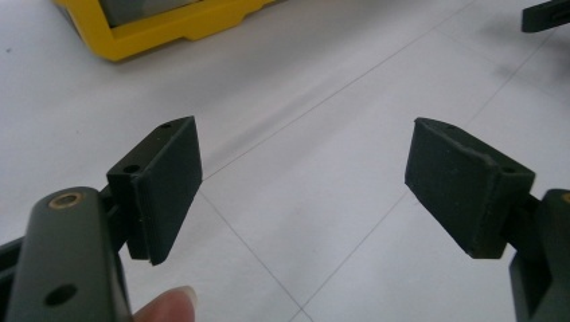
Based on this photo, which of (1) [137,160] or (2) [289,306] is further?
(2) [289,306]

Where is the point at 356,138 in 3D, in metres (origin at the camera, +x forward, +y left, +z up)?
(0.216, -0.053, 0.017)

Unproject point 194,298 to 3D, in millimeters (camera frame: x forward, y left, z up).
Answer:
(144, 45, -68)

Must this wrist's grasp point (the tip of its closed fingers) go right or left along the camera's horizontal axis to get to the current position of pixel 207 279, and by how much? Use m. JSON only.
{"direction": "left", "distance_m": 0.045}

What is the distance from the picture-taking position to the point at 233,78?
0.776ft

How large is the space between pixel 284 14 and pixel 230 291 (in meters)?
0.264

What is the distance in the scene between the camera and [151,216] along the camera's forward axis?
7.6 cm

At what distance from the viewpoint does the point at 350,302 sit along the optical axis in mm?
154

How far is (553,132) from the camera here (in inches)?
9.79

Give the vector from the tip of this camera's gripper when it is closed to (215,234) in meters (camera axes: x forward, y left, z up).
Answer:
(0.057, 0.044, -0.046)

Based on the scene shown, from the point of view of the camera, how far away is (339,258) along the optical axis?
16.6 centimetres

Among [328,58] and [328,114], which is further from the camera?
[328,58]

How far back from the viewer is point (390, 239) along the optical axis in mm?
176

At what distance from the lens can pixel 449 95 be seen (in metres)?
0.258

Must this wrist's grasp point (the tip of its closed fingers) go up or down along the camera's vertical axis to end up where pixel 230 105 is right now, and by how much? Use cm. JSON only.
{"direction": "up", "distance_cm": 3.7}

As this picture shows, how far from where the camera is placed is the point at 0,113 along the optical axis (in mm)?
192

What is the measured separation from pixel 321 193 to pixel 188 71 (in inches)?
5.72

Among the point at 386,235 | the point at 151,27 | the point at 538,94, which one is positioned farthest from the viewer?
the point at 538,94

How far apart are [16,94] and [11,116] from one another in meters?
0.020

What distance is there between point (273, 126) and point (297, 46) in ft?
0.332

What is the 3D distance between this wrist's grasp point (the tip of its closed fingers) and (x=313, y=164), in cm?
9.3

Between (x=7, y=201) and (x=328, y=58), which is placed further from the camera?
(x=328, y=58)

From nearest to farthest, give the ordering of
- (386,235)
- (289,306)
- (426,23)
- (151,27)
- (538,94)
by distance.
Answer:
(289,306) < (386,235) < (151,27) < (538,94) < (426,23)

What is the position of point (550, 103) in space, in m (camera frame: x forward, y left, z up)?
(0.270, -0.248, 0.054)

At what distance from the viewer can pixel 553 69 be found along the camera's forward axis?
30.2 cm

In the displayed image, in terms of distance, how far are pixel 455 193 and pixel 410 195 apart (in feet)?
0.387

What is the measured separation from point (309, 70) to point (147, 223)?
0.687 ft
